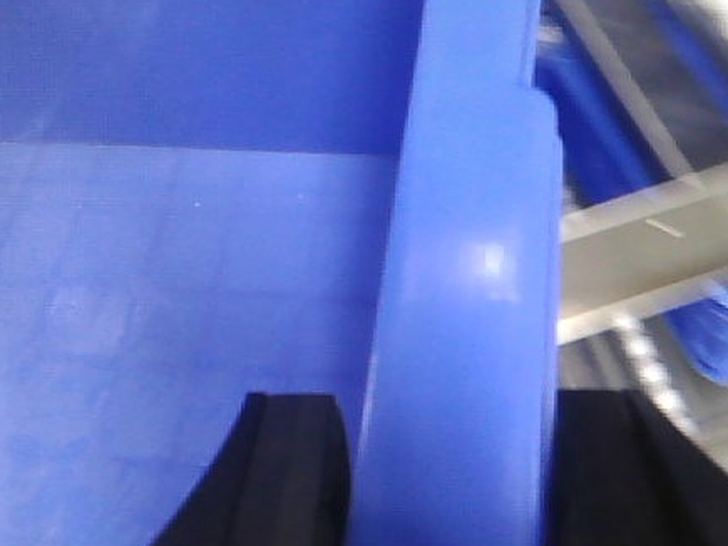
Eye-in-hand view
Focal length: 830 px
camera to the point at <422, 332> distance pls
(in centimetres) 10.8 cm
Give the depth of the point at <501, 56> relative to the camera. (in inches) 4.9 in
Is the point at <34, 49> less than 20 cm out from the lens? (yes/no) no
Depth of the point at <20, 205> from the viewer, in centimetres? 32.9 cm
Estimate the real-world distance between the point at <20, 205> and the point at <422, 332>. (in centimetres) 26.2 cm
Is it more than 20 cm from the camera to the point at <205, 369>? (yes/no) yes
